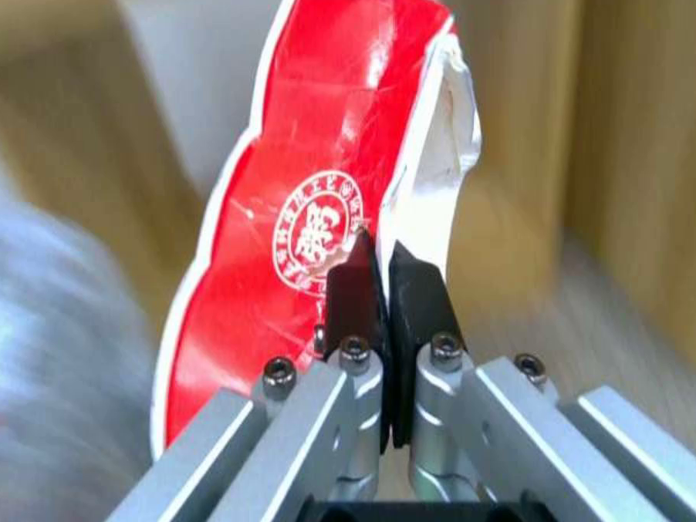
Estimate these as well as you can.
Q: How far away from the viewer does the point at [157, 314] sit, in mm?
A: It's about 558 mm away.
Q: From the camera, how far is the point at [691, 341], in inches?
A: Roughly 16.7 in.
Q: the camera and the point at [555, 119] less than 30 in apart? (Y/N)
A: Y
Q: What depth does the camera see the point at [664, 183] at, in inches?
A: 16.3 in from the camera.
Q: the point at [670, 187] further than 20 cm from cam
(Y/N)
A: Y
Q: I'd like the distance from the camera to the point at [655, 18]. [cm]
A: Roughly 38.1 cm.
